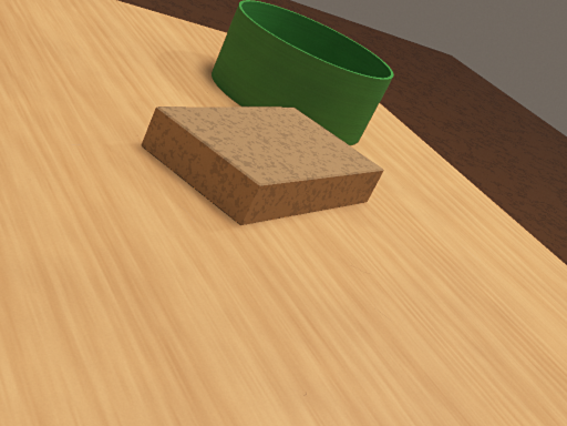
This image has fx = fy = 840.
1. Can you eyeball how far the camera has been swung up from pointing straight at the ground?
approx. 68 deg
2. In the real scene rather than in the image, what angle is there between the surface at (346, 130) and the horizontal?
approx. 89 deg
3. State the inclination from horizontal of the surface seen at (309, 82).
approx. 90 deg
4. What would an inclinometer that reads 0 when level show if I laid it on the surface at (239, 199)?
approx. 90 deg
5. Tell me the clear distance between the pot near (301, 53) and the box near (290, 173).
approx. 22 millimetres
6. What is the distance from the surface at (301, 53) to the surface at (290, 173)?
approx. 130 millimetres
